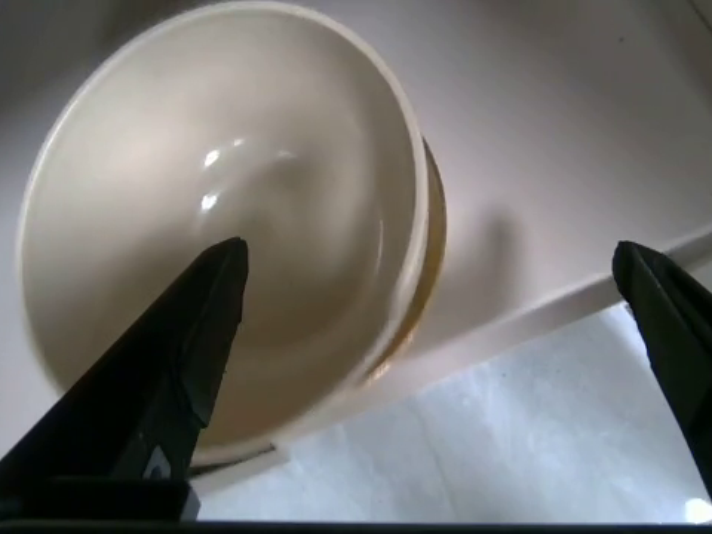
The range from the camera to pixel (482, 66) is 227 mm.
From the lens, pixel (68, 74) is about 313 mm away.
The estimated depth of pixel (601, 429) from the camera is 518 mm.
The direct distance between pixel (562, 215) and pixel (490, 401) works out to 413 mm.
